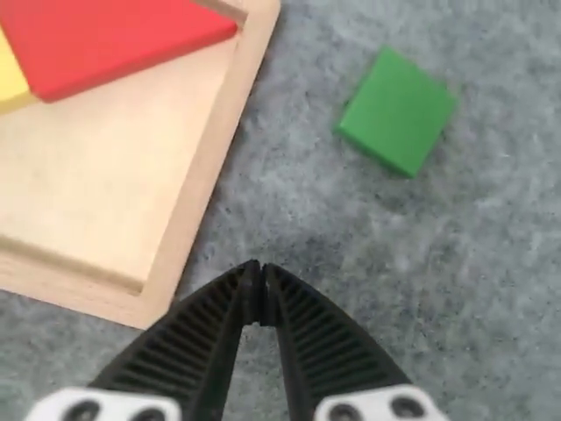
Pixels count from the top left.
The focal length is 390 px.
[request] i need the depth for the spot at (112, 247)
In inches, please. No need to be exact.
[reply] 5 in.
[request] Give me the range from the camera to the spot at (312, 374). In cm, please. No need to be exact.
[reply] 8 cm.
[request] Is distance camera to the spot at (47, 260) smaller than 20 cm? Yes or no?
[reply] Yes.
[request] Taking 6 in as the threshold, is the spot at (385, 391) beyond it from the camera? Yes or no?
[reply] No.
